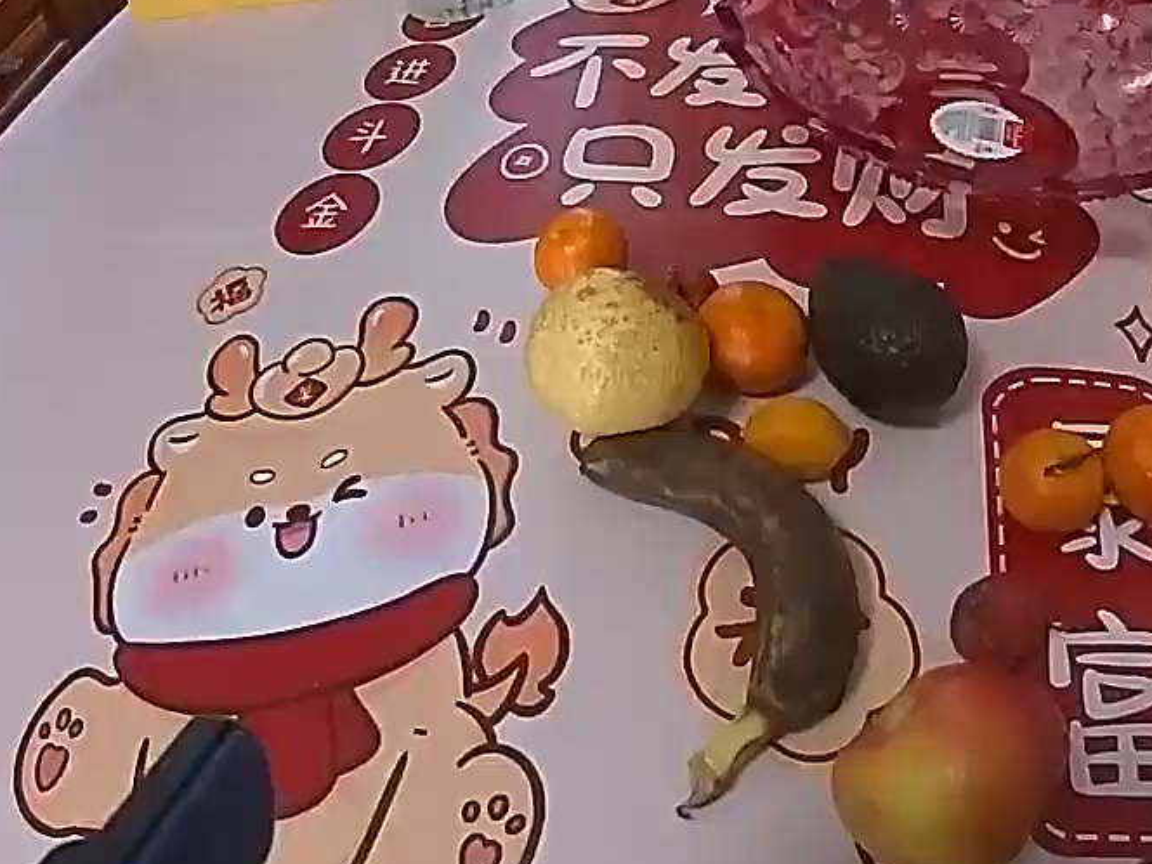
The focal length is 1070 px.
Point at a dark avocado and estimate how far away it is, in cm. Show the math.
Pixel: (883, 342)
Endpoints: (810, 303), (963, 379)
Size in pixels = sqrt((963 - 810)^2 + (379 - 303)^2) = 171 px
Physical size ≈ 6.6 cm
Distance from the camera = focal length * physical size / size in pixels = 1070 * 6.6 / 171 = 41.3 cm
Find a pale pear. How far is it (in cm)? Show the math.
Pixel: (618, 342)
Endpoints: (527, 370), (703, 331)
Size in pixels = sqrt((703 - 527)^2 + (370 - 331)^2) = 180 px
Physical size ≈ 6.5 cm
Distance from the camera = focal length * physical size / size in pixels = 1070 * 6.5 / 180 = 38.6 cm
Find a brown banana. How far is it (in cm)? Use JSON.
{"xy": [774, 594], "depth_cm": 34.7}
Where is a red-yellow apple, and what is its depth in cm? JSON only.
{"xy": [951, 771], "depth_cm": 27.4}
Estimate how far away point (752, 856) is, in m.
0.315
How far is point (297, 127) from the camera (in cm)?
57.2
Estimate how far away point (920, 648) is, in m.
0.360
